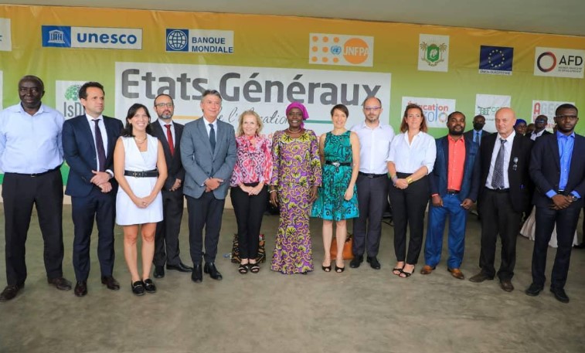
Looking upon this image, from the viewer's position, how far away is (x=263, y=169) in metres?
3.92

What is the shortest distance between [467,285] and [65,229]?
4.62 m

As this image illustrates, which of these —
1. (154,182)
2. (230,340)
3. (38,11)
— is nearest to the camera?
(230,340)

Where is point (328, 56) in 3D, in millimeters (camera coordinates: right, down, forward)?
(550, -1854, 7043)

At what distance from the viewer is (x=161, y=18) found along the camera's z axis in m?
6.83

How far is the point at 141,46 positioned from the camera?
22.5ft

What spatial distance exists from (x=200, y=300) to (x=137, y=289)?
53 centimetres

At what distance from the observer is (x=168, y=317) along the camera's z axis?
3.17 m

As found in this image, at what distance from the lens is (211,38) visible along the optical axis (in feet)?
22.6

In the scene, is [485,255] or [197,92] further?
[197,92]

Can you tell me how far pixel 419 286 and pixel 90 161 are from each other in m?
2.85

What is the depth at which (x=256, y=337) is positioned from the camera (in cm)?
290

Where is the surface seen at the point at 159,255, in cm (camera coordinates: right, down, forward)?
(-119, 71, 409)

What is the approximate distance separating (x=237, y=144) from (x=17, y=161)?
1666 mm

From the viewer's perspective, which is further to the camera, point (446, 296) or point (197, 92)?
point (197, 92)

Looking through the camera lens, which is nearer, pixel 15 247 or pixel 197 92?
pixel 15 247

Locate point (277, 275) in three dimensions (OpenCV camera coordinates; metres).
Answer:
(-0.14, 0.89, 4.10)

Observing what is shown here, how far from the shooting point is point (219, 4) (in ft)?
20.8

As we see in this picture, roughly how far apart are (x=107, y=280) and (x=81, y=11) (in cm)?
473

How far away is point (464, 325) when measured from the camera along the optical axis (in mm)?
3158

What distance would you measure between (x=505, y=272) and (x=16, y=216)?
399 centimetres

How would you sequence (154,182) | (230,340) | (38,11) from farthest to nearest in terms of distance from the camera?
(38,11) > (154,182) > (230,340)

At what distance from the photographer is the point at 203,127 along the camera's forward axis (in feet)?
12.4
